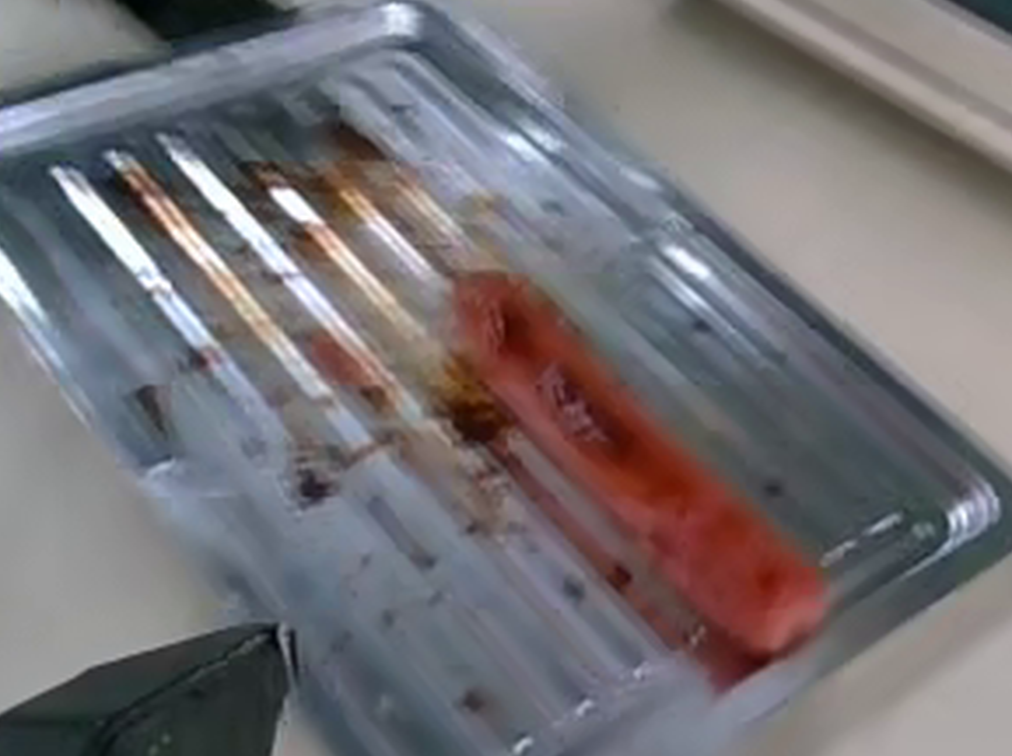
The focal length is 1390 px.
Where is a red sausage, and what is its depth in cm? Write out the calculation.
Pixel: (705, 537)
Edges: (596, 497), (663, 430)
Apparent size = sqrt((663 - 596)^2 + (497 - 430)^2) = 95 px
Real size ≈ 1.8 cm
Distance = focal length * real size / apparent size = 1390 * 1.8 / 95 = 26.3 cm
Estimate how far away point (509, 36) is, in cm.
40.5
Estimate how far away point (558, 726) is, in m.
0.238
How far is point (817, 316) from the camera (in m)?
0.315
